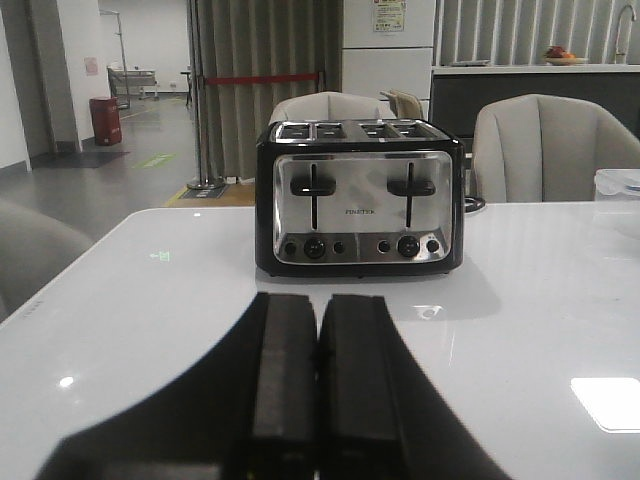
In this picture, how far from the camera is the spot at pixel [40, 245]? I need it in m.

0.716

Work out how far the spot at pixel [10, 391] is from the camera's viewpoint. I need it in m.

0.421

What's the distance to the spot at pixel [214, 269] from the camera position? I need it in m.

0.660

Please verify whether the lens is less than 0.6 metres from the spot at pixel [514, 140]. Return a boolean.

false

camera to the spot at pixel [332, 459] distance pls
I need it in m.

0.071

